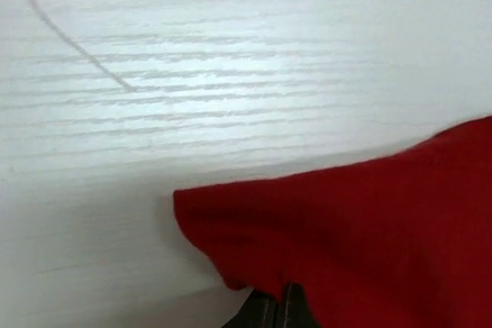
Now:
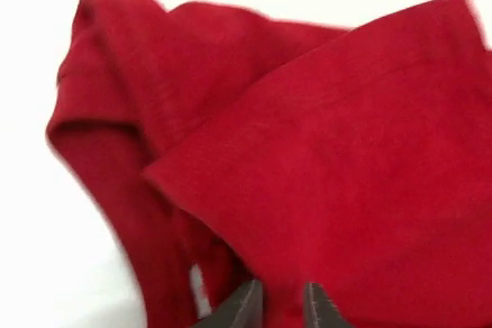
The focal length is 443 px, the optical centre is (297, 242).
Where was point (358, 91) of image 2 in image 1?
out of view
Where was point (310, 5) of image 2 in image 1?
out of view
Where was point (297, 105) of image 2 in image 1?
out of view
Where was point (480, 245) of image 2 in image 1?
out of view
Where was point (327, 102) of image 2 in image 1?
out of view
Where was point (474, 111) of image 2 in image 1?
out of view
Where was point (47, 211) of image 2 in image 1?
out of view
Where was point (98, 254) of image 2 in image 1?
out of view
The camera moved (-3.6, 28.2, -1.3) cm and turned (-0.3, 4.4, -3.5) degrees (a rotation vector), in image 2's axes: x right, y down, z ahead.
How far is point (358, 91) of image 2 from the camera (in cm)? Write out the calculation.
In image 1: out of view, so can't triangulate
Estimated depth ~ 20.7 cm
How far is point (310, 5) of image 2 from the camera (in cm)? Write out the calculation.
In image 1: out of view, so can't triangulate
Estimated depth ~ 20.5 cm
